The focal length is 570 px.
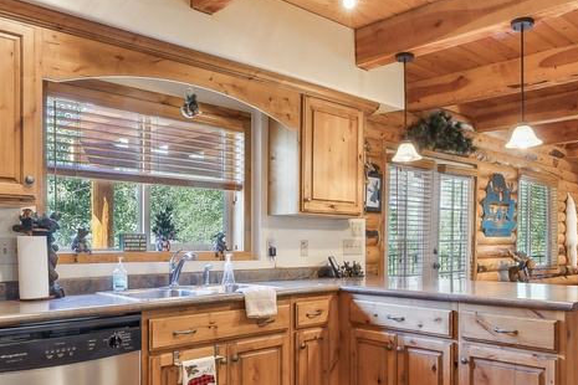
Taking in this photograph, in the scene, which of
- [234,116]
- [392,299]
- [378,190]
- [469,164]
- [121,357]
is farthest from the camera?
[469,164]

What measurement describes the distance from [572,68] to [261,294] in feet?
9.04

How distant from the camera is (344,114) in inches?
158

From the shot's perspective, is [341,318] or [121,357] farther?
[341,318]

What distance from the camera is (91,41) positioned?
2981 millimetres

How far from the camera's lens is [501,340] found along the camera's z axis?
2516 mm

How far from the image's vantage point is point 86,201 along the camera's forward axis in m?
3.23

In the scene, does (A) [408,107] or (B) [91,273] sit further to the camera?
(A) [408,107]

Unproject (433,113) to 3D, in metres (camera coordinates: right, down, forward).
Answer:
(1.28, -0.68, 5.03)

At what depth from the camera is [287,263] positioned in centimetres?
389

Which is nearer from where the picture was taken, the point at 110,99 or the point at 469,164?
the point at 110,99

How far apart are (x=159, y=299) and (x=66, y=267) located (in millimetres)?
663

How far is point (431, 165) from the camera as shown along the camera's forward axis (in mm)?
5131

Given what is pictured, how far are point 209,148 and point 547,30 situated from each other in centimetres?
236

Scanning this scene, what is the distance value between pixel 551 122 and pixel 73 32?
4.70 meters

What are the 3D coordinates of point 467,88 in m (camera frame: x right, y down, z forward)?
(1.42, -0.81, 4.51)

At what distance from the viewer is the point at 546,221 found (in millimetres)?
7052

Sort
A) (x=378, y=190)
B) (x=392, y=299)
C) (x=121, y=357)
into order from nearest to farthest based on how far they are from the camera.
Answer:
(x=121, y=357)
(x=392, y=299)
(x=378, y=190)

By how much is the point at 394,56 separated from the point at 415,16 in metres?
0.29

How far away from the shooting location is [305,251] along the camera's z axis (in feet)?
13.1

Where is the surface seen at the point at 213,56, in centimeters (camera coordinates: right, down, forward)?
(-40, -74, 340)

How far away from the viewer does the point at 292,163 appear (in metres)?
3.70

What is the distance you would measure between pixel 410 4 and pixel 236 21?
1.09 meters
